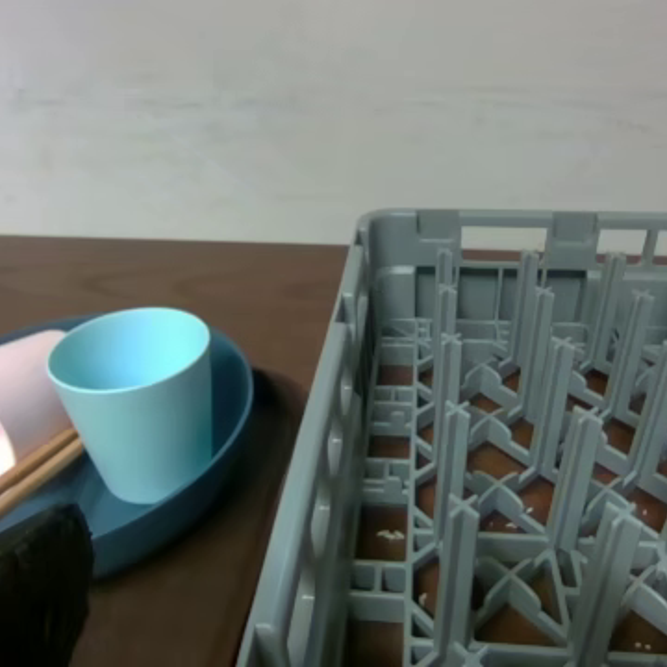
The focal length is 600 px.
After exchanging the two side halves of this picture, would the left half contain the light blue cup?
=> no
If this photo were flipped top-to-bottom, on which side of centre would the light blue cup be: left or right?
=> left
